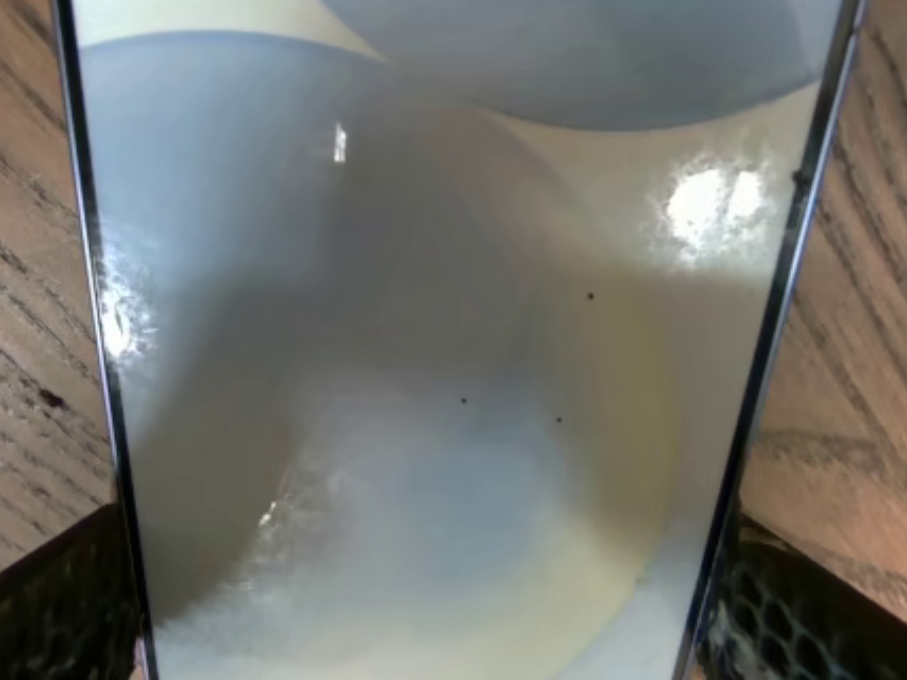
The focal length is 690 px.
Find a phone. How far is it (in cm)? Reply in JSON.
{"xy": [452, 132], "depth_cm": 7.5}
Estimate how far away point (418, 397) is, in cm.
8.5
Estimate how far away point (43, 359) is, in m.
0.093
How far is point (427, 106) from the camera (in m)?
0.074
